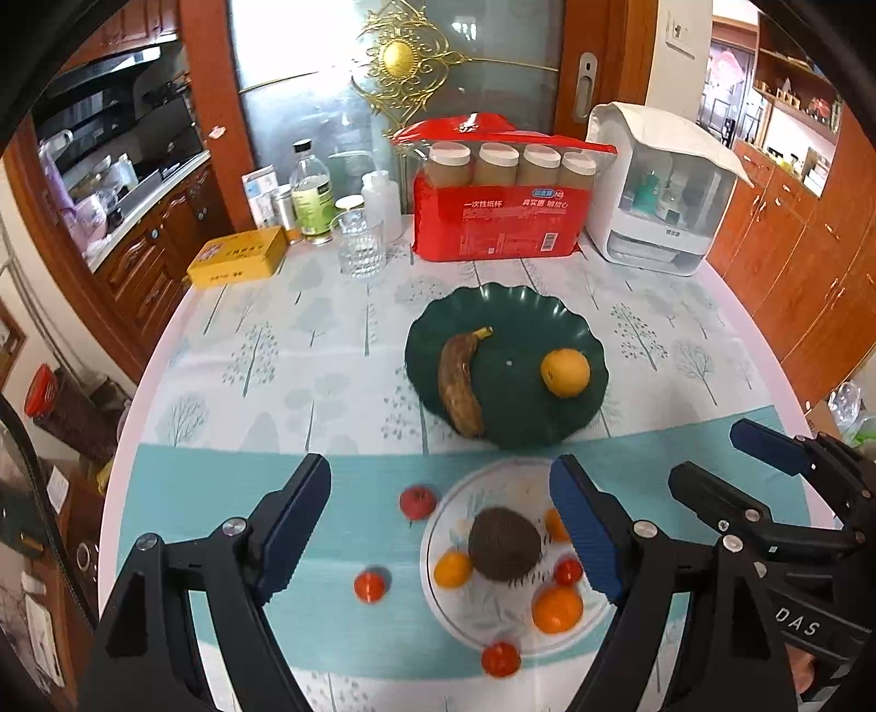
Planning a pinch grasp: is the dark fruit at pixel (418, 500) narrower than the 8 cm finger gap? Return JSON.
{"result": true}
